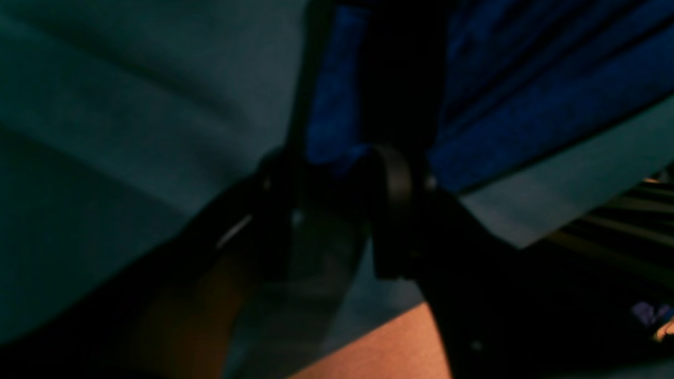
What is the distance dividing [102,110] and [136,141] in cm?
1.3

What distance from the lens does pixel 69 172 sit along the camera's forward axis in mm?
105

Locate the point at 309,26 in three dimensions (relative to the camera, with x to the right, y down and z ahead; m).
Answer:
(-0.009, -0.051, 0.099)

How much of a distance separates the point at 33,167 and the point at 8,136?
1.2cm

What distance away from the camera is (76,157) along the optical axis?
10.4cm

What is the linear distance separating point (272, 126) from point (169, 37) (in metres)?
0.041

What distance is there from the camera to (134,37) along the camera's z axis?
0.097 meters

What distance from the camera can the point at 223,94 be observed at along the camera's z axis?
0.102 metres

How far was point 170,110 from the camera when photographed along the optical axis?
0.336 feet

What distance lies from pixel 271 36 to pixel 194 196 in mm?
59

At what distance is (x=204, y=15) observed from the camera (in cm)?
9.7

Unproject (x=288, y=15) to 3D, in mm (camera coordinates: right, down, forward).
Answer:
(-15, -54, 98)

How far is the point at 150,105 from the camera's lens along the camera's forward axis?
10.2cm

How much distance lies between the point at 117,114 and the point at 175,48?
29 mm

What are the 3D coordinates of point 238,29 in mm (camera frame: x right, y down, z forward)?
(-31, -50, 98)

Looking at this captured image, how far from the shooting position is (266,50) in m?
0.100

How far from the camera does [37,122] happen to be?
0.101 m
